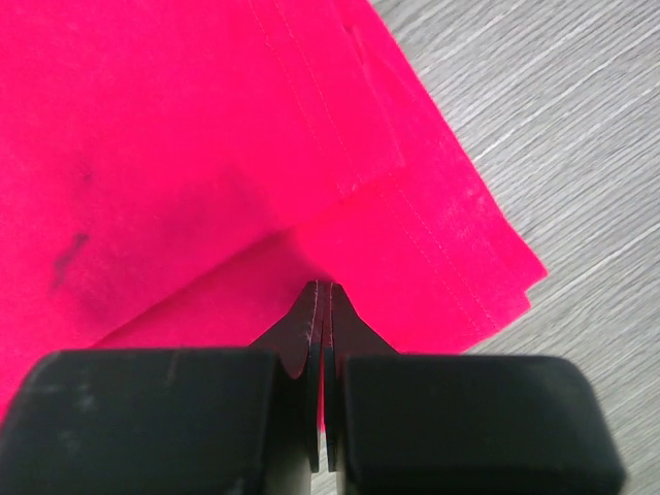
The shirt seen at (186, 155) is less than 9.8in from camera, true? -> yes
